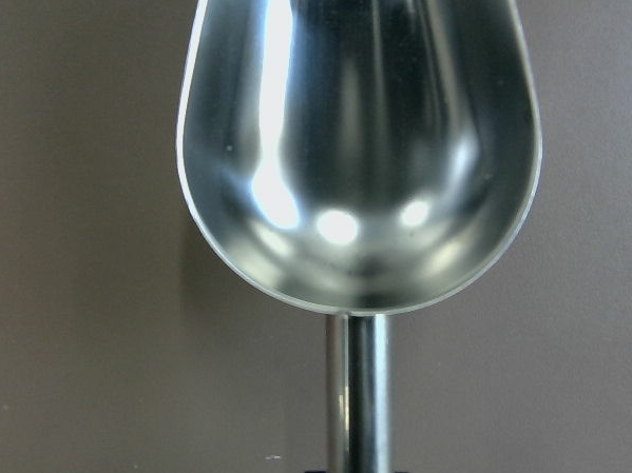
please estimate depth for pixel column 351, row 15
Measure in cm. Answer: It's 14.6 centimeters away.
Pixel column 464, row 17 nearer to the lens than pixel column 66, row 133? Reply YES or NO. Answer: YES
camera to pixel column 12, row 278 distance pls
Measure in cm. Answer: It's 19.0 centimeters away.
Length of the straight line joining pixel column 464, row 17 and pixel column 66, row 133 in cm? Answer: Best guess: 15.0 centimeters.
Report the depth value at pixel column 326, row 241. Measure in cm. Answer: Roughly 14.1 centimeters.
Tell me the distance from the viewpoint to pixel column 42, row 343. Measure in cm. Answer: 19.1 centimeters, roughly.
